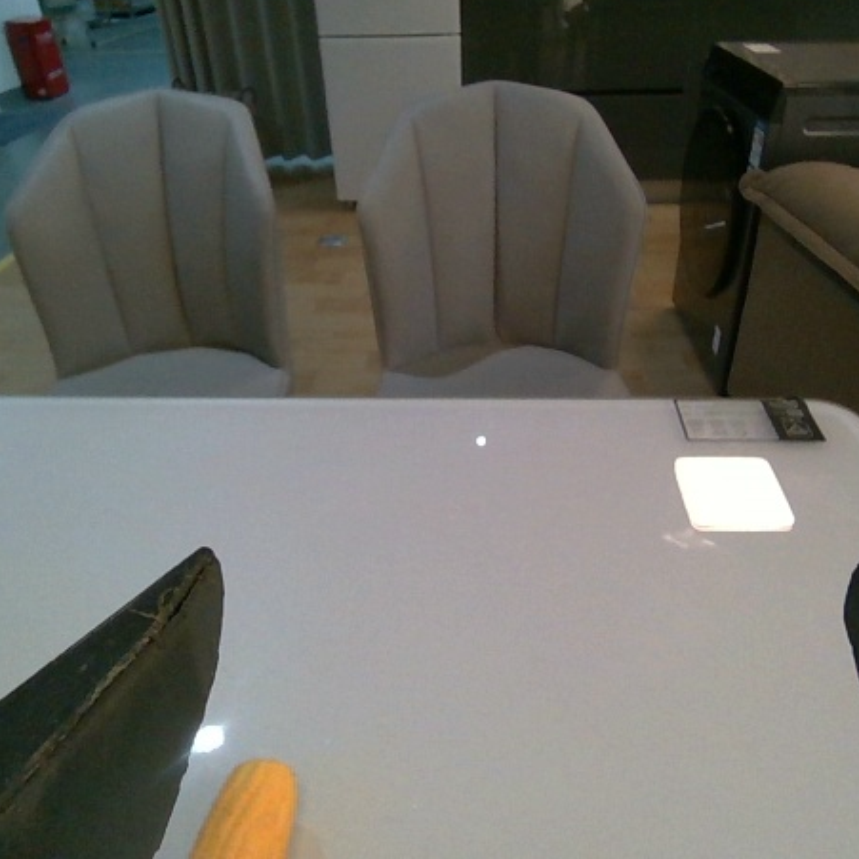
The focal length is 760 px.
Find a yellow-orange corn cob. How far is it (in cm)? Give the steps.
Location: (242, 812)
Edge pixels: (210, 809), (296, 809)
Span in the image = 296 - 210 = 86 px
Real span ≈ 4.4 cm
Depth = focal length × real span / span in the image = 760 × 4.4 / 86 = 38.9 cm
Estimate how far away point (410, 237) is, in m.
1.162
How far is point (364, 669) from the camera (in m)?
0.523
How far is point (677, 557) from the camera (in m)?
0.619
